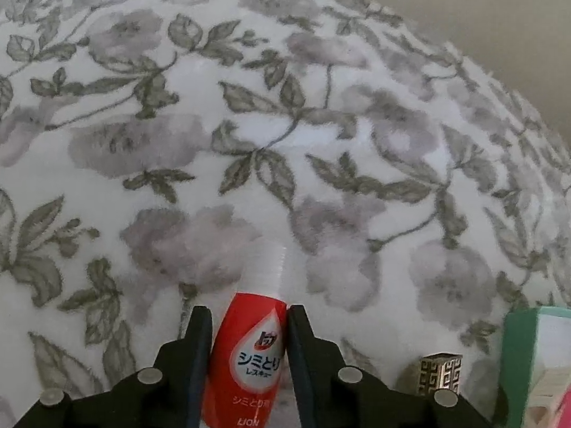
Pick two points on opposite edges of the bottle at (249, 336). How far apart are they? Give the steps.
Real span ~ 2.3 cm
Opposite edges: (218, 331), (284, 343)
Span in the image = sqrt((284 - 218)**2 + (343 - 331)**2) = 67 px
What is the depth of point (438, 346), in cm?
15.4
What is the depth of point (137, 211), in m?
0.157
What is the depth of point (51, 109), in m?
0.174
